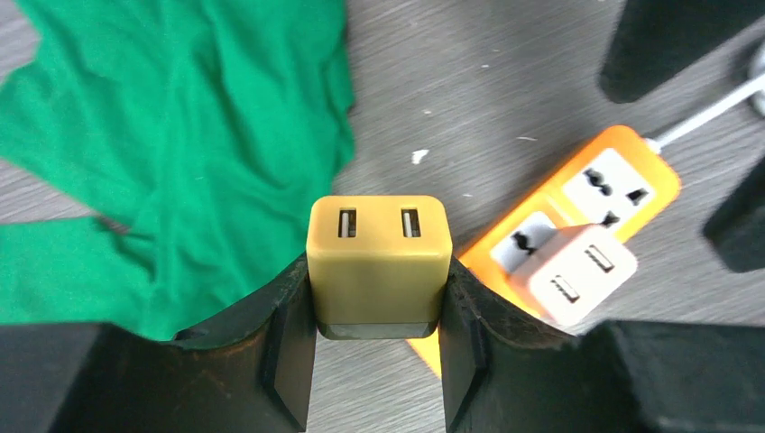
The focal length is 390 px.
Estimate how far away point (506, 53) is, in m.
0.233
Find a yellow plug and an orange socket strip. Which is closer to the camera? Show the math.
Yellow plug: at (378, 245), depth ≈ 10.2 cm
Orange socket strip: at (614, 166), depth ≈ 19.6 cm
Comparison: 10.2 < 19.6
Answer: yellow plug
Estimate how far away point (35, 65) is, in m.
0.249
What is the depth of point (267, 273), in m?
0.216
